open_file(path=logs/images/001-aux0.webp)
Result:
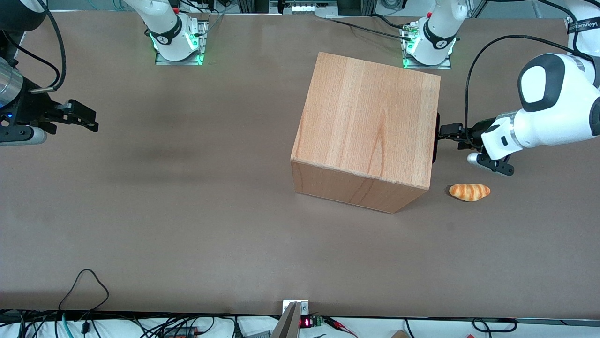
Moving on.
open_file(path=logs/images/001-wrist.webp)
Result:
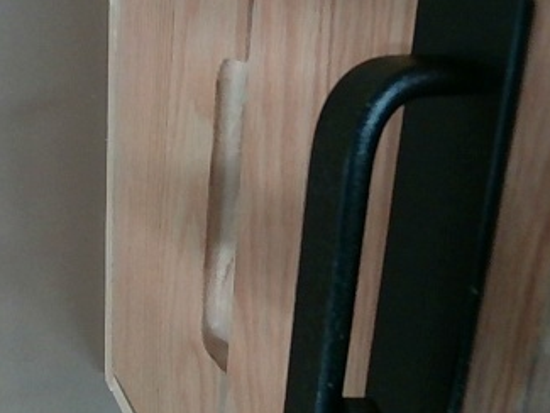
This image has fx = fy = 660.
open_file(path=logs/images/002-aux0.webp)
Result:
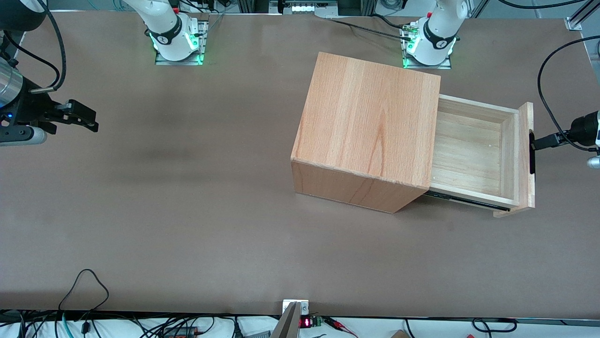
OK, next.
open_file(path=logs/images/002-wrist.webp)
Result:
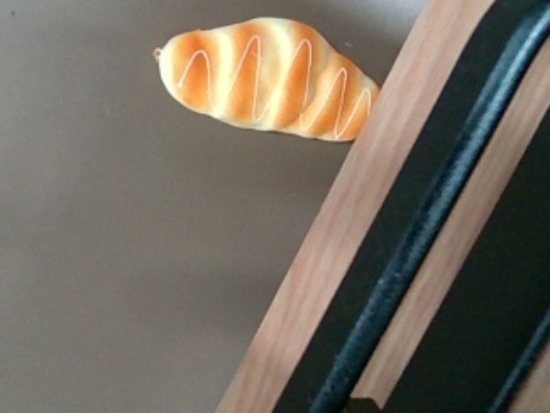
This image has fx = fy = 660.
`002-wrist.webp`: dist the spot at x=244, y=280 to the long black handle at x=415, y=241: 11 inches.
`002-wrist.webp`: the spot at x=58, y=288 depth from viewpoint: 15 inches.
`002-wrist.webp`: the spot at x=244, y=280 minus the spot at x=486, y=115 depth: 11 inches.
